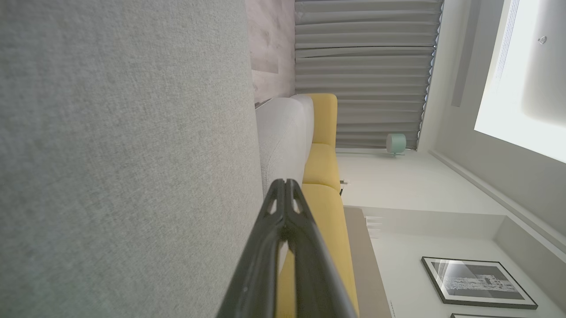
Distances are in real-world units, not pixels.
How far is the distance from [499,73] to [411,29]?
1.308 metres

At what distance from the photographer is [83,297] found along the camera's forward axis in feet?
0.333

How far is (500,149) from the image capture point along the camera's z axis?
2.176 metres

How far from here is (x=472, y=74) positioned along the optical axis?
2635 millimetres

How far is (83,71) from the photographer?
9.9 cm

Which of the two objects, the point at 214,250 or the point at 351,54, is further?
the point at 351,54

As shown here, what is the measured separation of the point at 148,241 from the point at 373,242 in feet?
6.941

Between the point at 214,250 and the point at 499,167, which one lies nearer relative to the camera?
the point at 214,250

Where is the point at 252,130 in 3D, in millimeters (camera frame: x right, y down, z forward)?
(-50, -62, 349)

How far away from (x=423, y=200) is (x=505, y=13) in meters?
2.183

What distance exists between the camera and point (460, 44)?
9.369 feet

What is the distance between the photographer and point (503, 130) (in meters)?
2.247

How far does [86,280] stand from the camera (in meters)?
0.103

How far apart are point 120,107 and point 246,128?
0.680 feet

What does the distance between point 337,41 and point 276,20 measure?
155.2 centimetres

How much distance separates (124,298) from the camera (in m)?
0.124

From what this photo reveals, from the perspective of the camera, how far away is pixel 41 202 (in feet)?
0.279

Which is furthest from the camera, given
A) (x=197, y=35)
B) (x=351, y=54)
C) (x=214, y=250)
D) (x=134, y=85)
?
(x=351, y=54)

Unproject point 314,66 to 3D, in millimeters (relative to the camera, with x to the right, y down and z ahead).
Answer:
(497, -1595, 3373)

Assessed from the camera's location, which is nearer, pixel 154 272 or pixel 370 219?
pixel 154 272

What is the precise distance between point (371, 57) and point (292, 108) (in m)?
2.682

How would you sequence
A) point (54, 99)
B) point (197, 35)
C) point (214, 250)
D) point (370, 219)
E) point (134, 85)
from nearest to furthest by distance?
point (54, 99) < point (134, 85) < point (197, 35) < point (214, 250) < point (370, 219)

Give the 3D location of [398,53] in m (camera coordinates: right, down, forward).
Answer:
(1.702, -1.696, 3.117)
